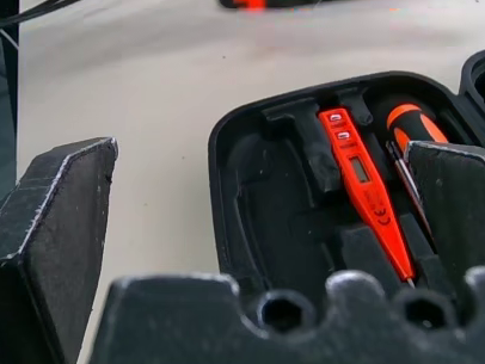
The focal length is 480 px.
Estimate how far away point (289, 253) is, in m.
0.23
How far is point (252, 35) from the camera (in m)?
0.36
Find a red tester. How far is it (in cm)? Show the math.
Location: (363, 190)
Edges: (350, 201), (384, 187)
Span in pixels = √((384 - 350)² + (201 - 187)²) = 37 px
True span ≈ 1.8 cm
Depth = focal length · true span / span in pixels = 480 · 1.8 / 37 = 23.4 cm
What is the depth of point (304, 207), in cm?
24.8
